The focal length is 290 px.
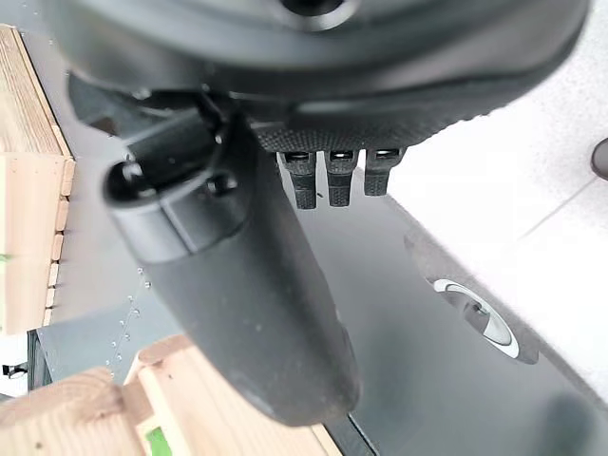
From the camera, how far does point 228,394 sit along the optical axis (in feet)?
0.527

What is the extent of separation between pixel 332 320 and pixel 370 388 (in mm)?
162

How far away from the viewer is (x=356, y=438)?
18.3 cm

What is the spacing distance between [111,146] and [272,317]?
0.339m

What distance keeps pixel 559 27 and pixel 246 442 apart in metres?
0.190

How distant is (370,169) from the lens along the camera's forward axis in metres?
0.144

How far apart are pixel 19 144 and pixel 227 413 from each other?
18.59 inches

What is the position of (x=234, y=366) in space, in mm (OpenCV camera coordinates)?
(-18, 34, 74)

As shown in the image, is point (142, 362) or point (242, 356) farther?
point (142, 362)

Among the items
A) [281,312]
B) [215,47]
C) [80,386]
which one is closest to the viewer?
[215,47]

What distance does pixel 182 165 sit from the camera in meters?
0.055

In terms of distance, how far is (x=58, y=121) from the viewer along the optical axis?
39.4 cm

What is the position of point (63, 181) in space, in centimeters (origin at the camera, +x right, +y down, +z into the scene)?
(-32.8, -7.7, 39.1)

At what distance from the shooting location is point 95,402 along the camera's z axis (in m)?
0.142

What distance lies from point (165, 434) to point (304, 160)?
15.2cm

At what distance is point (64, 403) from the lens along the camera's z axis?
0.451ft

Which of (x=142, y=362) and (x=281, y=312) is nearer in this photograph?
(x=281, y=312)

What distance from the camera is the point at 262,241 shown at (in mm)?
63

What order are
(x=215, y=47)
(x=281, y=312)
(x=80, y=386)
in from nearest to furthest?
(x=215, y=47), (x=281, y=312), (x=80, y=386)

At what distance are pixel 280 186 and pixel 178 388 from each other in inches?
5.44

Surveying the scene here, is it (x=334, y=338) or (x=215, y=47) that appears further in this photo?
(x=334, y=338)

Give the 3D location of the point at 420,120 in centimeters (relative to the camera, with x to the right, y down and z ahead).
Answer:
(2.6, -2.6, 6.3)

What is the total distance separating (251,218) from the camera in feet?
0.196
